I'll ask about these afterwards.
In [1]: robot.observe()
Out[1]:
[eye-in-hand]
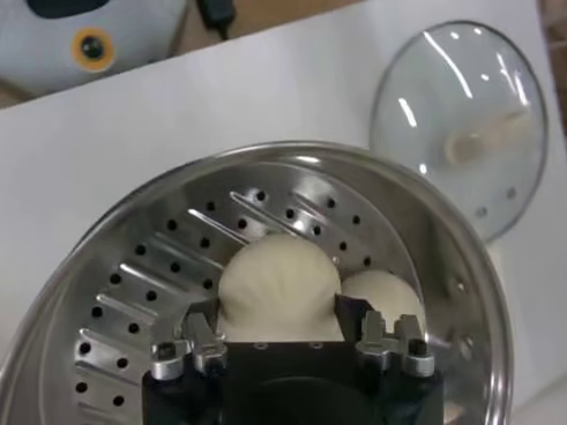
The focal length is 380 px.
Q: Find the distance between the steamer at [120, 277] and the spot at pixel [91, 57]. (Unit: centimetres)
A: 73.4
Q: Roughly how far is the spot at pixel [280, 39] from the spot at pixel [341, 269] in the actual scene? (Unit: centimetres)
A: 26.9
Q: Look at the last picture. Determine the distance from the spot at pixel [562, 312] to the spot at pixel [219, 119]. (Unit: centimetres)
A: 59.3
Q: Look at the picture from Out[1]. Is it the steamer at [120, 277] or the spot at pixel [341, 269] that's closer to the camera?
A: steamer at [120, 277]
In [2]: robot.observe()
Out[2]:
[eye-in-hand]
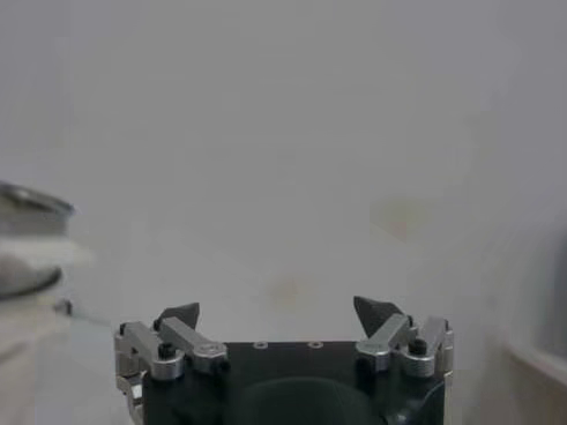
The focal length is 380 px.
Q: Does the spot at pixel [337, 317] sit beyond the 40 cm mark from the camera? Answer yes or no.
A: Yes.
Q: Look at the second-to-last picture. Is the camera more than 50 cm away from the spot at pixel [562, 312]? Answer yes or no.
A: Yes.
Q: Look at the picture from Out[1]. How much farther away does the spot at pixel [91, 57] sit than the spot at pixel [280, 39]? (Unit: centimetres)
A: 36.8
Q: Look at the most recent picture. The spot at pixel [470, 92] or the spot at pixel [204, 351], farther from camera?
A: spot at pixel [470, 92]
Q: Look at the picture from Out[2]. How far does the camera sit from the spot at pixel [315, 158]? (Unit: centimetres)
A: 65.2
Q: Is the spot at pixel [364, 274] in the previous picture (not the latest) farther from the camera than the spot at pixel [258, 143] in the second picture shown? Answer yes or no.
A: No.
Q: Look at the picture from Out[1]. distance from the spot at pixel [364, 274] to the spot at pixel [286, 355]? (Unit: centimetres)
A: 14.8
